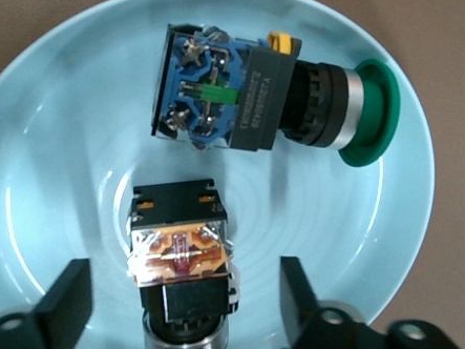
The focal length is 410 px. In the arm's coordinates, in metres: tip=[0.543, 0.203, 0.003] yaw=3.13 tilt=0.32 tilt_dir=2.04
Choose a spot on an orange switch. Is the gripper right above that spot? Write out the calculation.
Orange switch: at (180, 266)
Going straight down, the gripper lands at: (186, 273)
Gap right in the image ≈ -0.002 m
Gap up in the image ≈ 0.018 m
Image right, in the arm's axes = (cos(yaw), sin(yaw)) = (cos(3.13), sin(3.13)) = (-1.000, 0.012)
Image up, in the arm's axes = (-sin(yaw), cos(yaw)) = (-0.012, -1.000)
Move = gap right · image right + gap up · image up = -0.002 · (-1.000, 0.012) + 0.018 · (-0.012, -1.000) = (0.002, -0.018) m
New position = tip + move = (0.543, 0.203) + (0.002, -0.018) = (0.545, 0.185) m
Distance to move = √(0.002² + (-0.018)²) = 0.018 m
Lined up (within 0.02 m)? 0.018 < 0.02, so yes
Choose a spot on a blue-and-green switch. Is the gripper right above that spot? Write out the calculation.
Blue-and-green switch: at (230, 87)
Going straight down, the gripper lands at: (186, 273)
Gap right in the image ≈ 0.016 m
Gap up in the image ≈ 0.080 m
Image right, in the arm's axes = (cos(yaw), sin(yaw)) = (cos(3.13), sin(3.13)) = (-1.000, 0.012)
Image up, in the arm's axes = (-sin(yaw), cos(yaw)) = (-0.012, -1.000)
Move = gap right · image right + gap up · image up = 0.016 · (-1.000, 0.012) + 0.080 · (-0.012, -1.000) = (-0.017, -0.080) m
New position = tip + move = (0.543, 0.203) + (-0.017, -0.080) = (0.526, 0.123) m
Distance to move = √((-0.017)² + (-0.080)²) = 0.082 m
Lined up (within 0.02 m)? 0.082 ≥ 0.02, so no
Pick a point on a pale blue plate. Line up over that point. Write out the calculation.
Pale blue plate: at (32, 179)
Going straight down, the gripper lands at: (186, 273)
Gap right in the image ≈ -0.054 m
Gap up in the image ≈ 0.042 m
Image right, in the arm's axes = (cos(yaw), sin(yaw)) = (cos(3.13), sin(3.13)) = (-1.000, 0.012)
Image up, in the arm's axes = (-sin(yaw), cos(yaw)) = (-0.012, -1.000)
Move = gap right · image right + gap up · image up = -0.054 · (-1.000, 0.012) + 0.042 · (-0.012, -1.000) = (0.053, -0.043) m
New position = tip + move = (0.543, 0.203) + (0.053, -0.043) = (0.596, 0.160) m
Distance to move = √(0.053² + (-0.043)²) = 0.068 m
Lined up to begin with (within 0.02 m)? 0.068 ≥ 0.02, so no
